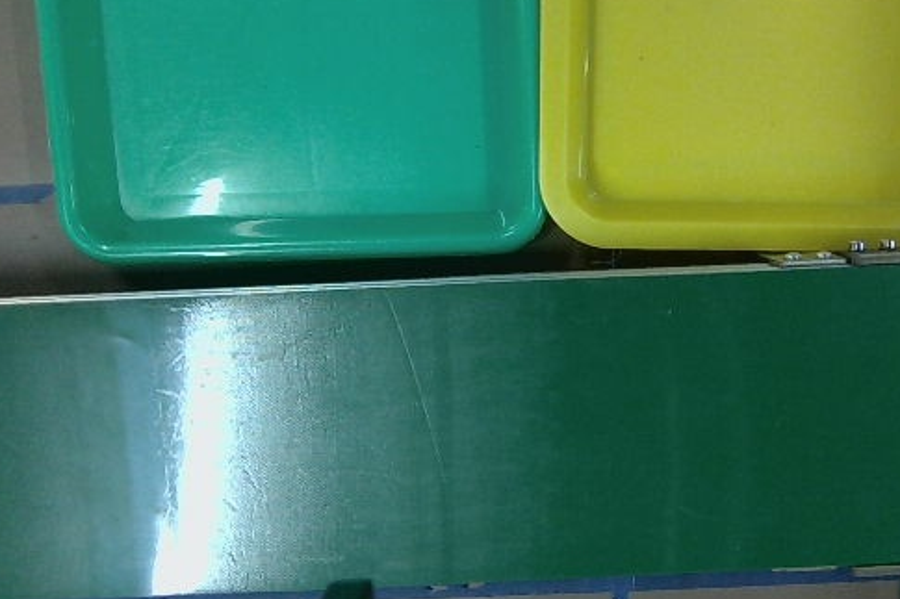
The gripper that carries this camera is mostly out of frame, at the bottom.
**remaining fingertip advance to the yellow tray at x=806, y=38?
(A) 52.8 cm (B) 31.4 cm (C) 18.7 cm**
(B) 31.4 cm

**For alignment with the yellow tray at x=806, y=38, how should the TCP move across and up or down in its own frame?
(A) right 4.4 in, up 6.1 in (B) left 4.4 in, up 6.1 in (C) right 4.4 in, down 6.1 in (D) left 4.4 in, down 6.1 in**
(A) right 4.4 in, up 6.1 in

